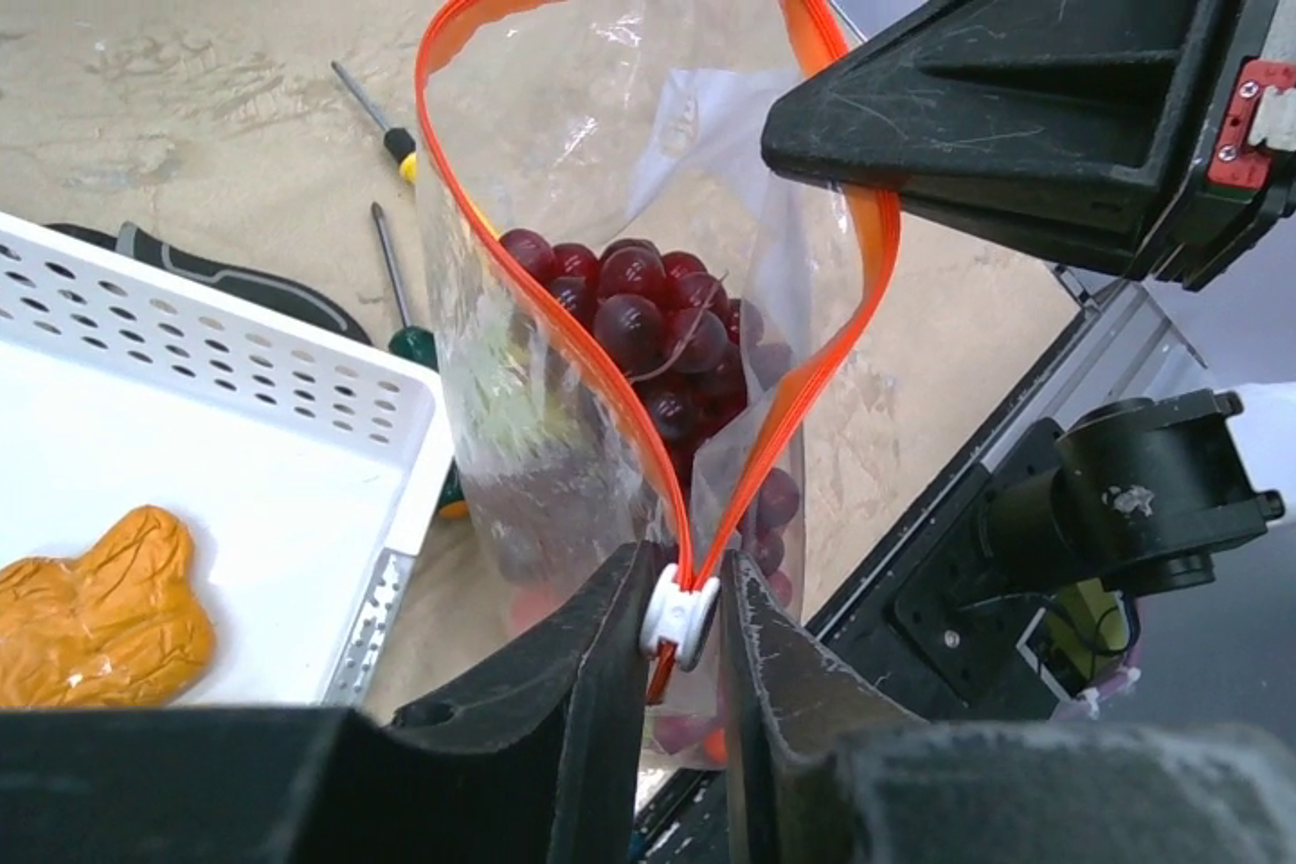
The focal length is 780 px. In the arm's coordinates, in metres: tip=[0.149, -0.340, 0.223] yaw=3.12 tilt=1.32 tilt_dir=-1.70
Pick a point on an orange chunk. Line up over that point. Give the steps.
Orange chunk: at (78, 612)
Going straight down, the gripper lands at: (506, 697)
Gap right in the picture ≈ -0.146 m
Gap up in the picture ≈ 0.016 m
Picture right, in the arm's axes = (cos(yaw), sin(yaw)) = (cos(3.12), sin(3.12)) = (-1.000, 0.022)
Picture up, in the arm's axes = (-sin(yaw), cos(yaw)) = (-0.022, -1.000)
Move = gap right × picture right + gap up × picture up = -0.146 × (-1.000, 0.022) + 0.016 × (-0.022, -1.000) = (0.146, -0.019) m
New position = tip + move = (0.149, -0.340) + (0.146, -0.019) = (0.295, -0.359) m
Length of the move = √(0.146² + (-0.019)²) = 0.147 m
Already lined up (within 0.02 m)? 0.147 ≥ 0.02, so no
